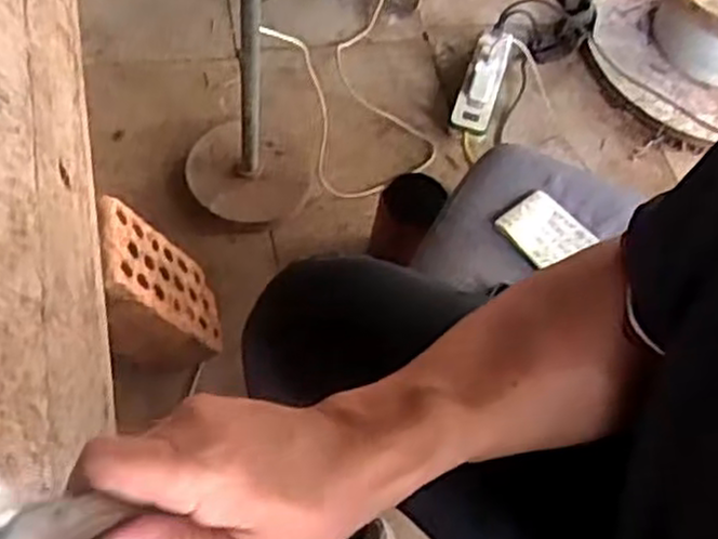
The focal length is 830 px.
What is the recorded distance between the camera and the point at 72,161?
0.585 meters

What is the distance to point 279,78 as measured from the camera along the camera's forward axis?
4.038 ft

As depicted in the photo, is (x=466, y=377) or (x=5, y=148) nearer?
(x=466, y=377)

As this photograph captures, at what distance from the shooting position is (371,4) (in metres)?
1.329

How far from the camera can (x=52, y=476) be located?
0.426 meters

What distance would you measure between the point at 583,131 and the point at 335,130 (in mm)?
365

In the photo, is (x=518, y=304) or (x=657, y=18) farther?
(x=657, y=18)

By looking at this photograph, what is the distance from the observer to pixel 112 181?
1103mm

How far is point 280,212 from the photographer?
43.26 inches

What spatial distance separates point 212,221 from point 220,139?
0.380 feet

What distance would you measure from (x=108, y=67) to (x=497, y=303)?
36.19 inches

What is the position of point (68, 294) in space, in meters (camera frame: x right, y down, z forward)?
(-0.180, 0.016, 0.514)

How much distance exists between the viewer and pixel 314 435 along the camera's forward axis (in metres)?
0.375

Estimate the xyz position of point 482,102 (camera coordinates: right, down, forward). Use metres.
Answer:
(0.176, -0.238, 1.198)

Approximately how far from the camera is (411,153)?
1201mm

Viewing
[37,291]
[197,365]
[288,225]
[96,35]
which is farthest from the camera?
[96,35]

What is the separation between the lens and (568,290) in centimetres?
45.1

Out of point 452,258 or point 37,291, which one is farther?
point 452,258

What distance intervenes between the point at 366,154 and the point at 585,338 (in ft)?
2.562

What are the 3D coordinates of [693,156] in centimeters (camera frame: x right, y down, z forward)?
(48.0, -16.2, 121.5)

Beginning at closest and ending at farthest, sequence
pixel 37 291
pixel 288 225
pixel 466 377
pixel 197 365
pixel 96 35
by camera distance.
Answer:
pixel 466 377, pixel 37 291, pixel 197 365, pixel 288 225, pixel 96 35

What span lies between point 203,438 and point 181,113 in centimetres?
90.7

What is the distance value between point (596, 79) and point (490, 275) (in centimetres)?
57.1
